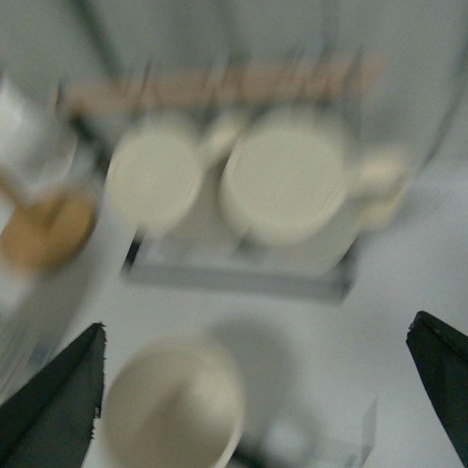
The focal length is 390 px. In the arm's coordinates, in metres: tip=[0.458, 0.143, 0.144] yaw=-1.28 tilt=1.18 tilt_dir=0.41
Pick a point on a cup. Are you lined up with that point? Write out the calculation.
Cup: pixel (175, 402)
Going straight down, the gripper lands at: (302, 452)
Offset right in the image ≈ -0.081 m
Offset up in the image ≈ 0.029 m
Image right, in the arm's axes = (cos(yaw), sin(yaw)) = (cos(-1.28), sin(-1.28)) = (0.287, -0.958)
Image up, in the arm's axes = (-sin(yaw), cos(yaw)) = (0.958, 0.287)
Move = offset right · image right + offset up · image up = -0.081 · (0.287, -0.958) + 0.029 · (0.958, 0.287) = (0.005, 0.086) m
New position = tip + move = (0.458, 0.143) + (0.005, 0.086) = (0.463, 0.229) m
Length of the move = √(0.005² + 0.086²) = 0.086 m
Lined up (within 0.02 m)? 0.086 ≥ 0.02, so no
